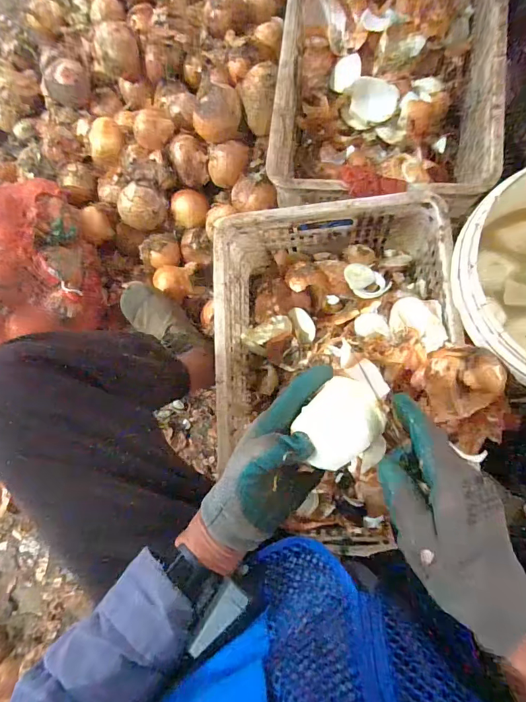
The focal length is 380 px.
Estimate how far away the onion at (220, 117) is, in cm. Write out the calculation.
Edge pixels: (217, 82), (217, 144)
Actual span ≈ 12.3 cm
Apparent span = 144 − 82 = 62 px
Depth = focal length × actual span / apparent span = 380 × 12.3 / 62 = 75.4 cm
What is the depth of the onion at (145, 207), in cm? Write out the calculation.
Edge pixels: (116, 207), (168, 207)
Actual span ≈ 11.2 cm
Apparent span = 168 − 116 = 52 px
Depth = focal length × actual span / apparent span = 380 × 11.2 / 52 = 81.8 cm
